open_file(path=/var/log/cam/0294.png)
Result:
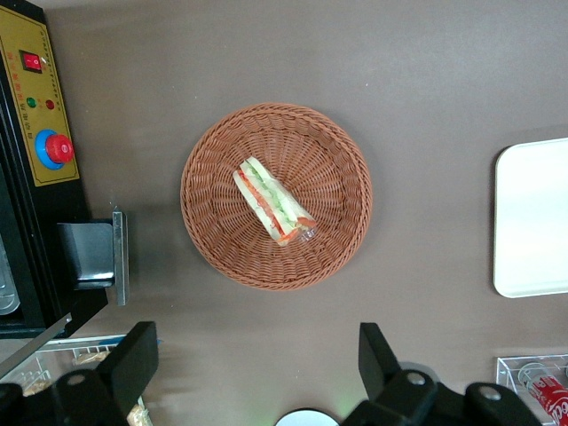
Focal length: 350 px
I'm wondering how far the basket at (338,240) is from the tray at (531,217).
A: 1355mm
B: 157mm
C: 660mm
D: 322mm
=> D: 322mm
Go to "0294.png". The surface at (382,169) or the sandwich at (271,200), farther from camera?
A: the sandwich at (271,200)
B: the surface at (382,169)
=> B: the surface at (382,169)
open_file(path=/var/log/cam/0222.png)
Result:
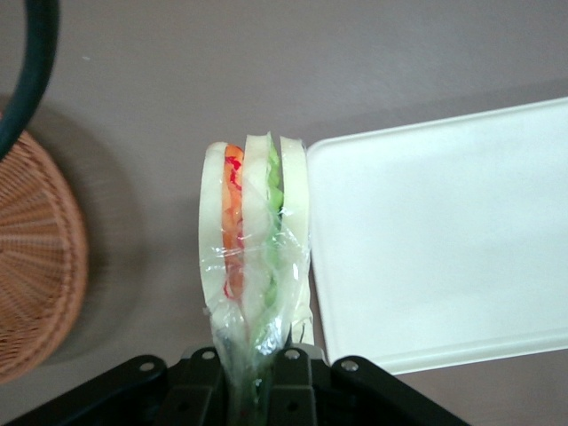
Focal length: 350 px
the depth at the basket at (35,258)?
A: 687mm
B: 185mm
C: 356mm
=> C: 356mm
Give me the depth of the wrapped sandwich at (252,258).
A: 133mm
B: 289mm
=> A: 133mm
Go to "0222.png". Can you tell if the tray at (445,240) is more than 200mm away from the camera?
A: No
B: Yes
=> B: Yes
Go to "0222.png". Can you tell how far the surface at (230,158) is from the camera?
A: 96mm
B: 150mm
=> B: 150mm
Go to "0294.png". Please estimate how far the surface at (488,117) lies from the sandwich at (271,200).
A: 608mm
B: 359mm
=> B: 359mm
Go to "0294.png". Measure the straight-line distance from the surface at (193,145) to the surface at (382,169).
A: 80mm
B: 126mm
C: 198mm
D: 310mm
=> D: 310mm
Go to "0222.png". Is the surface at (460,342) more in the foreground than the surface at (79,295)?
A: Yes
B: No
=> B: No
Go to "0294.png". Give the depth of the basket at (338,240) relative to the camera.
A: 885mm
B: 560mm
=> B: 560mm
